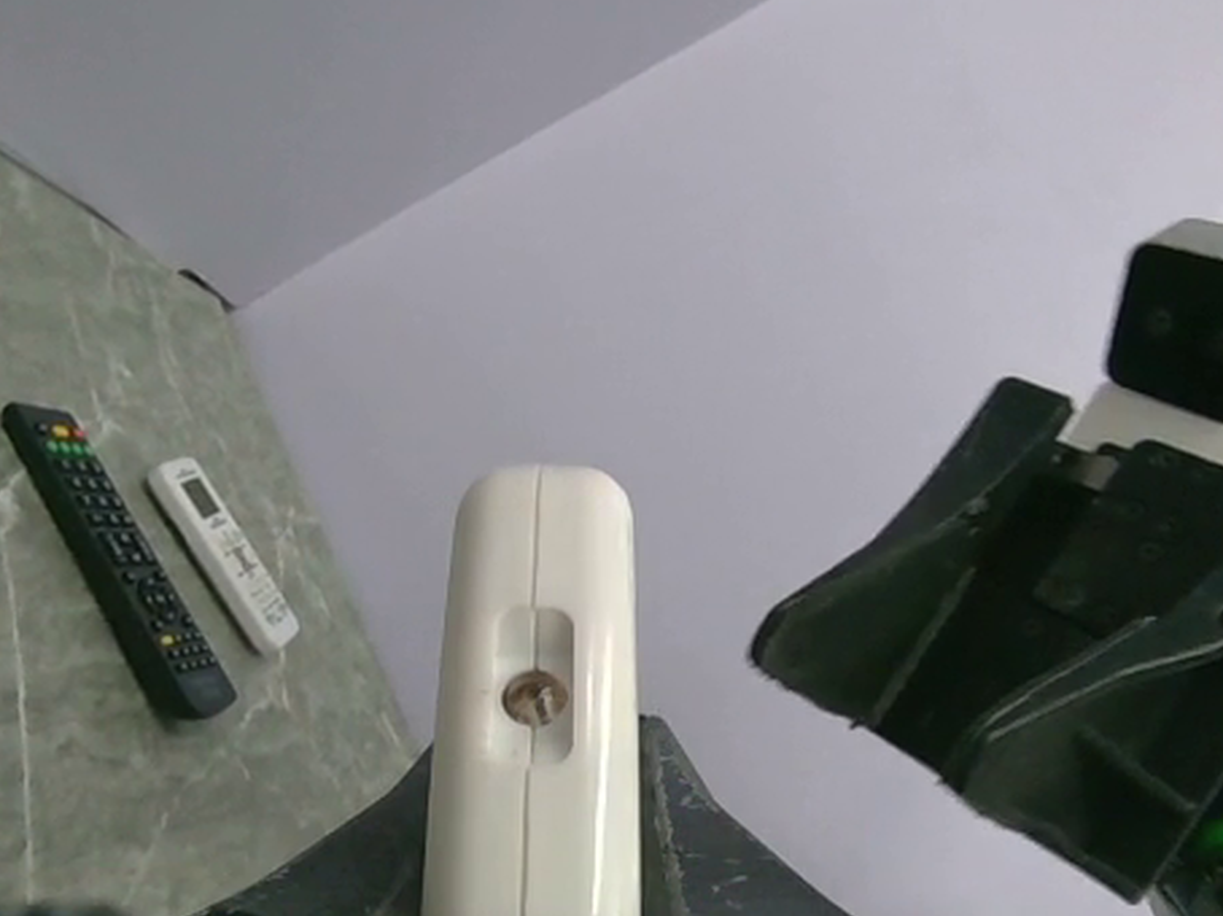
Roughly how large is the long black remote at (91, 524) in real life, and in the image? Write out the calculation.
Real size ≈ 18.6 cm
Endpoints: (21, 404), (205, 718)
Apparent size = √((205 − 21)² + (718 − 404)²) = 364 px
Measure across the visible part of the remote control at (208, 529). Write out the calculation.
Real size ≈ 13.1 cm
Endpoints: (164, 462), (283, 644)
Apparent size = √((283 − 164)² + (644 − 462)²) = 217 px
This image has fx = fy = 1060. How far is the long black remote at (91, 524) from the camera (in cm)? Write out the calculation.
Depth = focal length × real size ÷ apparent size = 1060 × 18.6 ÷ 364 = 54.2 cm
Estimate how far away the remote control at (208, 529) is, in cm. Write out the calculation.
Depth = focal length × real size ÷ apparent size = 1060 × 13.1 ÷ 217 = 64.0 cm
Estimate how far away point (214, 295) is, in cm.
92.8
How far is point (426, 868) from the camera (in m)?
0.082
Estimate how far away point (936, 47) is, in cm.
85.3
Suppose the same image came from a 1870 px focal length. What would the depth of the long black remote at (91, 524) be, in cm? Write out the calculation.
Depth = focal length × real size ÷ apparent size = 1870 × 18.6 ÷ 364 = 95.6 cm
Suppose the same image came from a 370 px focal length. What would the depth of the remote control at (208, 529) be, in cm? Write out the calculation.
Depth = focal length × real size ÷ apparent size = 370 × 13.1 ÷ 217 = 22.3 cm
